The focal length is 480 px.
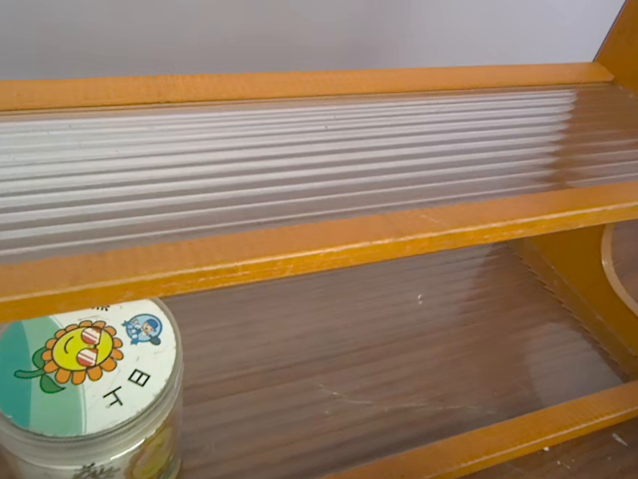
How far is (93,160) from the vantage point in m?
0.209

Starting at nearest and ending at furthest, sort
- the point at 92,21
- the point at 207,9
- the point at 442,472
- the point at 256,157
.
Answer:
the point at 256,157 → the point at 442,472 → the point at 92,21 → the point at 207,9

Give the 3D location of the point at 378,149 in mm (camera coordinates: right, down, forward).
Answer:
(29, -42, 258)

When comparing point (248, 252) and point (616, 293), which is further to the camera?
point (616, 293)

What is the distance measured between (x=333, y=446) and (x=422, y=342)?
108 millimetres

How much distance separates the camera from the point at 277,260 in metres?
0.176

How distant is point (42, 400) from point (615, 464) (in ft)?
1.118

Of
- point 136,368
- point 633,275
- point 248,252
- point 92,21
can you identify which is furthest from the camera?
point 633,275

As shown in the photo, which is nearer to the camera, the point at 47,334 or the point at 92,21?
the point at 47,334

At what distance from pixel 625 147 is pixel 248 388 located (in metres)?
0.262

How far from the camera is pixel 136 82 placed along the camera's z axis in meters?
0.254

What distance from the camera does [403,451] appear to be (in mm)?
303

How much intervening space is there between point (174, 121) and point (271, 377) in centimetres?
16.5

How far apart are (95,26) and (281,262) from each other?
1.012 ft

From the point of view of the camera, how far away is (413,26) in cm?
53.3

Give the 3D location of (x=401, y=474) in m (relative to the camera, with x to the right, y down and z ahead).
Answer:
(0.044, 0.123, 0.273)

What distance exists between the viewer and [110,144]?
0.219 meters

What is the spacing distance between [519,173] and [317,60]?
0.946ft

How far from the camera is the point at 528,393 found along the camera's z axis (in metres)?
0.351

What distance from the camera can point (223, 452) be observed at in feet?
0.901

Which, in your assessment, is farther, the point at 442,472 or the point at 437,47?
the point at 437,47

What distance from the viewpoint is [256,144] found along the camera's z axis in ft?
0.789

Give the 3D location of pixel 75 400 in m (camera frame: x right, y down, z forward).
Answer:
(-0.097, 0.060, 0.179)
